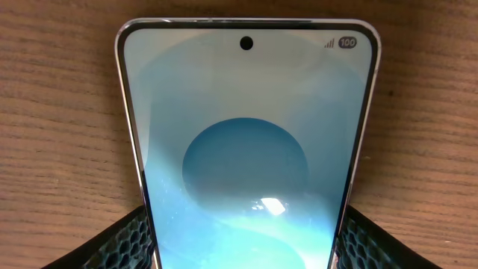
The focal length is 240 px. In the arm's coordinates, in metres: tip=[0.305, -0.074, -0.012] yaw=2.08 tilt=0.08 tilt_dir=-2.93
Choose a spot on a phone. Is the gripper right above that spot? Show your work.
Phone: pixel (248, 89)
Where the gripper would land: (238, 220)
Offset right in the image ~ 0.002 m
Offset up in the image ~ 0.054 m
Image right, in the arm's axes = (cos(yaw), sin(yaw)) = (cos(2.08), sin(2.08)) = (-0.487, 0.873)
Image up, in the arm's axes = (-sin(yaw), cos(yaw)) = (-0.873, -0.487)
Move = offset right * image right + offset up * image up = 0.002 * (-0.487, 0.873) + 0.054 * (-0.873, -0.487) = (-0.048, -0.025) m
Target = tip + move = (0.305, -0.074) + (-0.048, -0.025) = (0.257, -0.099) m
Distance to move = sqrt((-0.048)**2 + (-0.025)**2) = 0.054 m
Lined up (within 0.02 m)? 0.054 >= 0.02, so no
